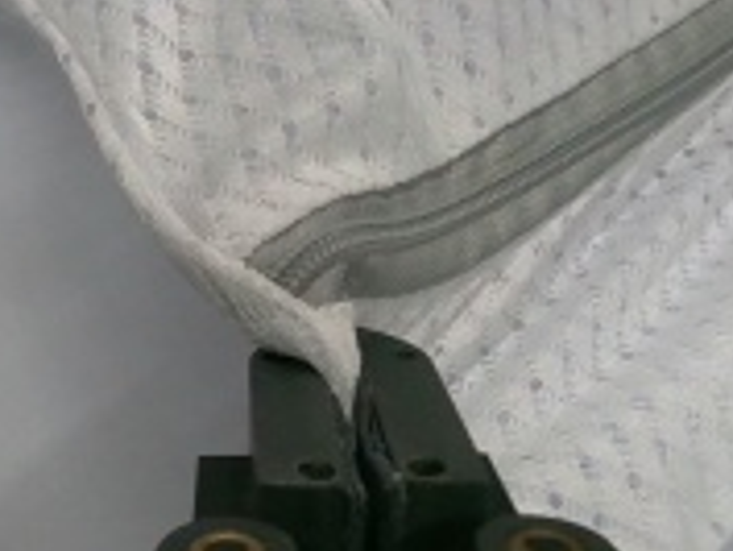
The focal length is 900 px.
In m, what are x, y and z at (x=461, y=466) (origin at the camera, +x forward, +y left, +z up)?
(0.075, -0.008, -0.016)

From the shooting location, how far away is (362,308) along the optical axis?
12.0cm

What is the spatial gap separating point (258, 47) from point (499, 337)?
5.3cm

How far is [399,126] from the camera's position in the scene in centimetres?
13.1

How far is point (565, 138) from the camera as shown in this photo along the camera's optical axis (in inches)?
5.74

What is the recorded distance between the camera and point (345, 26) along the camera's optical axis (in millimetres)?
135

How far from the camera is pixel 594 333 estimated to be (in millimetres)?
129

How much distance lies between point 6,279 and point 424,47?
0.073 m

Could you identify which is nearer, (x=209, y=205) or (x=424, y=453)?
(x=424, y=453)

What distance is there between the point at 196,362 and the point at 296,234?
0.104ft

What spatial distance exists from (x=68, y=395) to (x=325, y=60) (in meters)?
0.060

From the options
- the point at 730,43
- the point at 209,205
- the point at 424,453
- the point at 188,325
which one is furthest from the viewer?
the point at 730,43

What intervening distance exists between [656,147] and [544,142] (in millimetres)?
28

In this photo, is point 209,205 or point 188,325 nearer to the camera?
point 209,205

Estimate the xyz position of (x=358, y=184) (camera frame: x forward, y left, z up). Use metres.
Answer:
(0.121, 0.002, 0.012)

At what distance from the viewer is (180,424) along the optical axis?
0.409 ft

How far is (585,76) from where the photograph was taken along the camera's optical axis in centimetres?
15.3

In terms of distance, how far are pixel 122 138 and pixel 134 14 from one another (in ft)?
0.078

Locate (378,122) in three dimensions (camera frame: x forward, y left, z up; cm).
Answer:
(13.0, -0.1, 2.1)

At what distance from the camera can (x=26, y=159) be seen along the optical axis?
0.485 ft

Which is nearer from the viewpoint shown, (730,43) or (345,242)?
(345,242)

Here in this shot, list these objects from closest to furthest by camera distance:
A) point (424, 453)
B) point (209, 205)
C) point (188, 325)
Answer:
point (424, 453) → point (209, 205) → point (188, 325)

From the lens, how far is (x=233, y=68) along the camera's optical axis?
0.418 feet
